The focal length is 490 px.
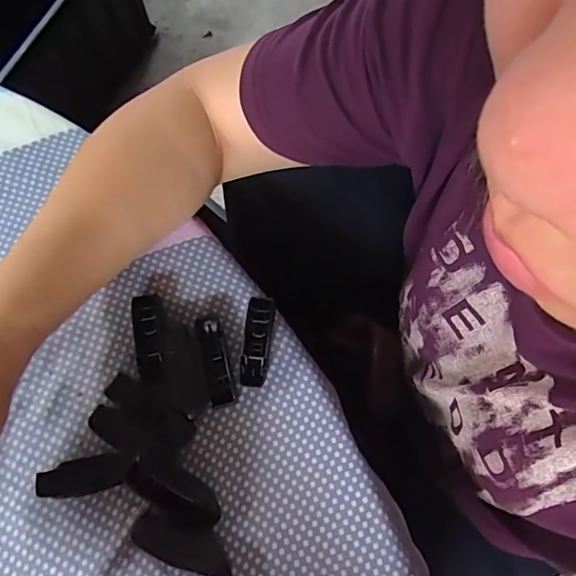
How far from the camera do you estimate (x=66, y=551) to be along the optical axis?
0.27m

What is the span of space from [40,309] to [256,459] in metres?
0.14

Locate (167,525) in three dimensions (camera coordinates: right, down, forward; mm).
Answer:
(-64, 126, 264)

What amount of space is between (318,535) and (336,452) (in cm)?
4.4

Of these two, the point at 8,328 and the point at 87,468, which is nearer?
the point at 8,328

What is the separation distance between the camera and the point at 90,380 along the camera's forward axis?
30.4 cm

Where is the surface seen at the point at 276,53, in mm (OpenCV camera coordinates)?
(-7, -136, 286)

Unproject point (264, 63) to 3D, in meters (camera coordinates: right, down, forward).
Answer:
(-0.013, -0.132, 0.288)

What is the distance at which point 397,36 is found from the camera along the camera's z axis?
0.788ft

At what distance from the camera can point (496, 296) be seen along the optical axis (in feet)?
0.91

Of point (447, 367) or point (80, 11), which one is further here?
point (80, 11)

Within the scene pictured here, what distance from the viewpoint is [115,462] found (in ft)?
0.92

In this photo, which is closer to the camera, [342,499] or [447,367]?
[342,499]

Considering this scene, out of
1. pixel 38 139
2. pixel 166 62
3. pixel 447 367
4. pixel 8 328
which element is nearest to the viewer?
pixel 8 328

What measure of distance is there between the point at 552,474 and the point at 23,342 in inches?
10.46

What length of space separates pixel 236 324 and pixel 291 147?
117 millimetres

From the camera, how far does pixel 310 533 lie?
0.27 meters

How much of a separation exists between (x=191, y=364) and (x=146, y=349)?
0.03 m

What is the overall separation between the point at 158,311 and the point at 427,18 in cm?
21.7

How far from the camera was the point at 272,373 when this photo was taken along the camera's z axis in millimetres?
305

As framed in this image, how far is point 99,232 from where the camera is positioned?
272 millimetres

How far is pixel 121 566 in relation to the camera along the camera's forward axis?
0.878 feet

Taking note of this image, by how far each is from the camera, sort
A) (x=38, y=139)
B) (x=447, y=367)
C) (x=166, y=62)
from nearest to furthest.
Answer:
1. (x=447, y=367)
2. (x=38, y=139)
3. (x=166, y=62)
